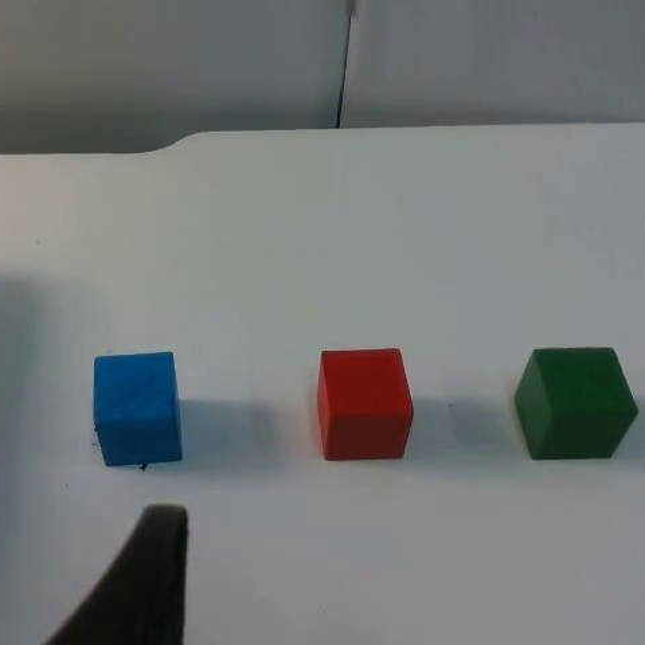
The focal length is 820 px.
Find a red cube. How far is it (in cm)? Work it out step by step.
Position in the image: (364, 397)
Edges: (363, 349), (367, 458)
Apparent span = sqrt((367 - 363)^2 + (458 - 349)^2) = 109 px
Real span: about 6.4 cm
Depth = focal length * real span / apparent span = 820 * 6.4 / 109 = 48.1 cm
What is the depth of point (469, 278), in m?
0.581
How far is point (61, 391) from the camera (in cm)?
52.6
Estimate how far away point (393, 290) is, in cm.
57.5
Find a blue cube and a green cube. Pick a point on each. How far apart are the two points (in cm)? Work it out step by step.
Blue cube: at (137, 430), depth: about 46.1 cm
Green cube: at (577, 409), depth: about 45.0 cm
Offset across the image: about 24.1 cm
Depth offset = 46.1 - 45.0 = 1.1 cm
Distance = sqrt(offset across the image^2 + depth offset^2) = sqrt(24.1^2 + 1.1^2) = 24.1 cm
